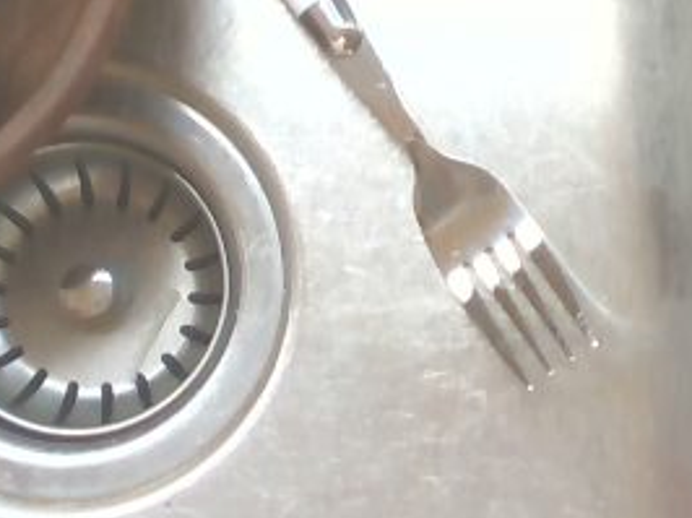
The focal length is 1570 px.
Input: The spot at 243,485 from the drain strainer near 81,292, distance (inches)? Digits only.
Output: 2.8
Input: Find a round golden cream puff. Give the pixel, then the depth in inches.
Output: Can't see any round golden cream puff.
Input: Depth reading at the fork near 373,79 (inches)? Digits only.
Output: 16.0
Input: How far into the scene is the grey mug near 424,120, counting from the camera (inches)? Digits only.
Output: No grey mug in view.
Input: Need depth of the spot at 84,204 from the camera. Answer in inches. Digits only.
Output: 16.9
